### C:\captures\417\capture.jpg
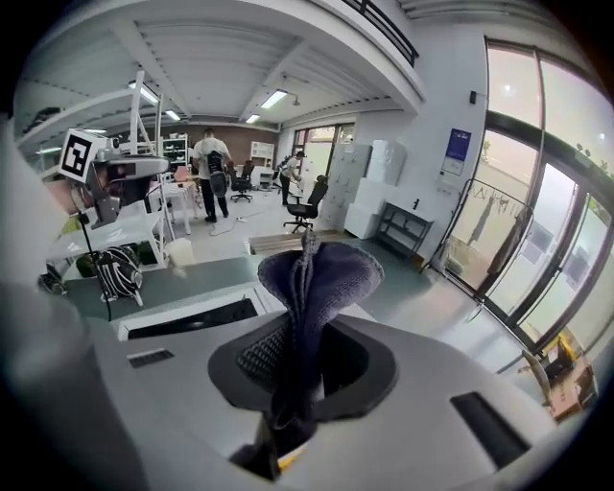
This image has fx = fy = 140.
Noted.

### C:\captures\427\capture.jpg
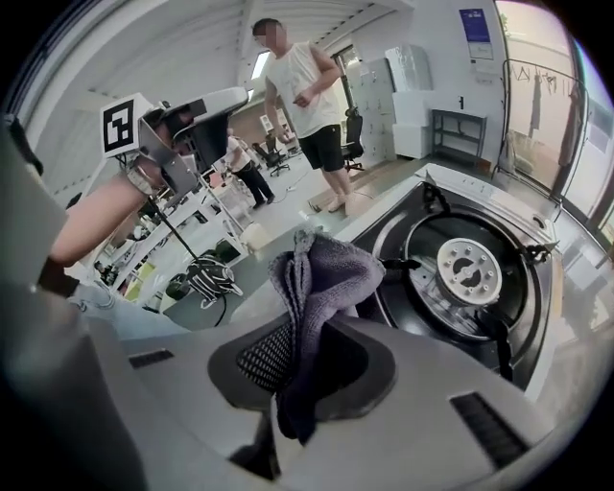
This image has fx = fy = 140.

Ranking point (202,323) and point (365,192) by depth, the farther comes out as point (365,192).
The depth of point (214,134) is 0.5 feet.
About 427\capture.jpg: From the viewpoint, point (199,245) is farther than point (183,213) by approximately 0.9 feet.
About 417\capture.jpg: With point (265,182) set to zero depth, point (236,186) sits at -5.8 feet.
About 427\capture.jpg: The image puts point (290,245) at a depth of 4.3 feet.
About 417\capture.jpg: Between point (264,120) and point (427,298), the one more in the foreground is point (427,298).
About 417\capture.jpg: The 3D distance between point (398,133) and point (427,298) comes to 8.2 feet.
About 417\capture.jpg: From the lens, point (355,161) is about 7.4 feet away.
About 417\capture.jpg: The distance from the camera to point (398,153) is 5.8 feet.
